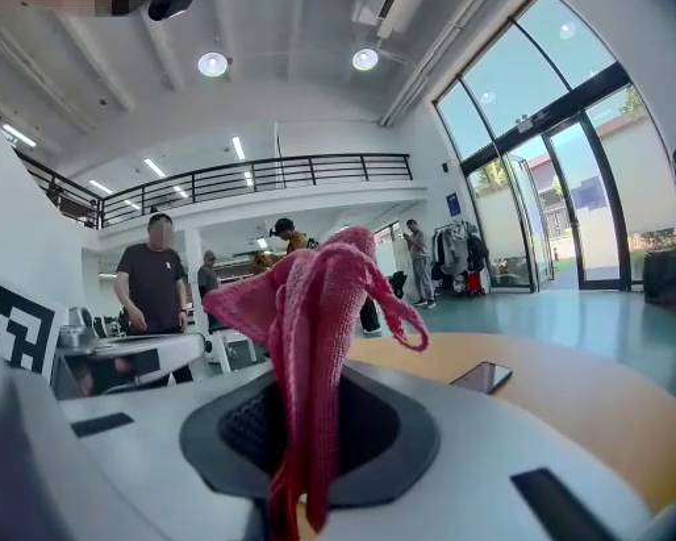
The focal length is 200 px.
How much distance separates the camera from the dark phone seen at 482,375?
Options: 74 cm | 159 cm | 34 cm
34 cm
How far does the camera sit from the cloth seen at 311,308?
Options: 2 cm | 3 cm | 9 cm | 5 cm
9 cm
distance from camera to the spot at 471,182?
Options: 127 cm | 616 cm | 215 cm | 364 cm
364 cm
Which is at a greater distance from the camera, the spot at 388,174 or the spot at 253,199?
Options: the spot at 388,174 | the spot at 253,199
the spot at 388,174
